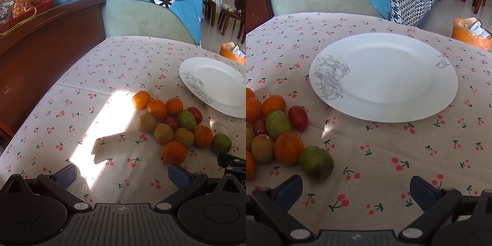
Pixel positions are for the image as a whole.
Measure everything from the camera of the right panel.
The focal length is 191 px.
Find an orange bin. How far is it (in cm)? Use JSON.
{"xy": [472, 37], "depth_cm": 54.7}
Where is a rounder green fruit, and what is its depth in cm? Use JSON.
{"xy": [316, 163], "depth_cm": 15.6}
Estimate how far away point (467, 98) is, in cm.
22.8
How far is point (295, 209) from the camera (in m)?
0.157
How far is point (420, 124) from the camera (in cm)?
20.5
